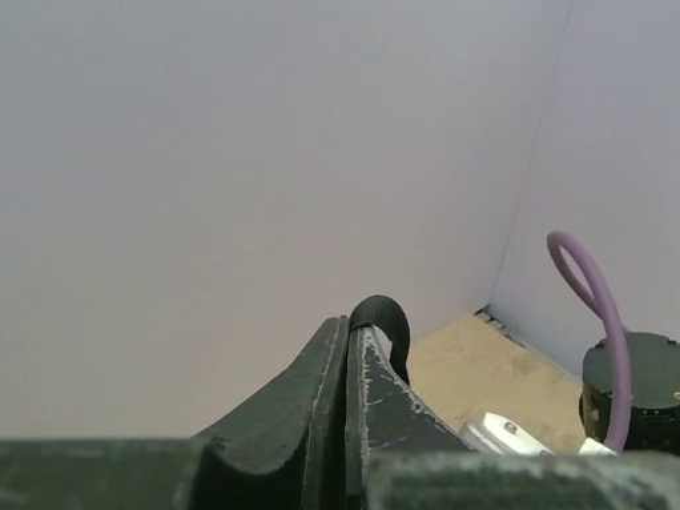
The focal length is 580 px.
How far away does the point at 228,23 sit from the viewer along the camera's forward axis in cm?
51.2

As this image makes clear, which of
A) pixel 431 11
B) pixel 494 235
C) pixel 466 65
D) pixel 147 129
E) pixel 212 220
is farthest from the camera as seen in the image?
pixel 494 235

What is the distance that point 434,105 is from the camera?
0.738 meters

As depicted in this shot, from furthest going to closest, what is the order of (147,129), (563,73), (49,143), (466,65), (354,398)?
(563,73) → (466,65) → (147,129) → (49,143) → (354,398)

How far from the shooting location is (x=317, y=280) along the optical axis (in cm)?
75.4

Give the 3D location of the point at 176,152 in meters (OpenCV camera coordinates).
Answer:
(-0.151, -0.096, 0.541)

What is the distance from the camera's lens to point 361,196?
0.730 m

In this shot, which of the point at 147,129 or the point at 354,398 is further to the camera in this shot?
the point at 147,129

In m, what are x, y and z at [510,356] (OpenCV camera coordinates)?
(0.293, 0.173, 0.975)

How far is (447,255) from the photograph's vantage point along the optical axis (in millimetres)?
929

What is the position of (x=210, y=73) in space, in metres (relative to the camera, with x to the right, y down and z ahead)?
(-0.117, -0.165, 0.525)

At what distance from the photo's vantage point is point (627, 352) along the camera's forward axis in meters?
0.280

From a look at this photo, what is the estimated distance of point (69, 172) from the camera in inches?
19.28

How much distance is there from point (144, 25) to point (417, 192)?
43.6cm

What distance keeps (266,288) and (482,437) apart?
1.574 feet

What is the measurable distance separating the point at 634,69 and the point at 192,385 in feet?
2.394

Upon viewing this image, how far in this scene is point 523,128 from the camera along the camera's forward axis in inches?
35.35

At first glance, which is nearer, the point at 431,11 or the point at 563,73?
the point at 431,11

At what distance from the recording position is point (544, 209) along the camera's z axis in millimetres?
961

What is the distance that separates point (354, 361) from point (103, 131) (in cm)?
44.5

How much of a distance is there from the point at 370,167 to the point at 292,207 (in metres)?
0.120

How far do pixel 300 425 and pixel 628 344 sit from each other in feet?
0.841

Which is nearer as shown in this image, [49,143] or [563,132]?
[49,143]
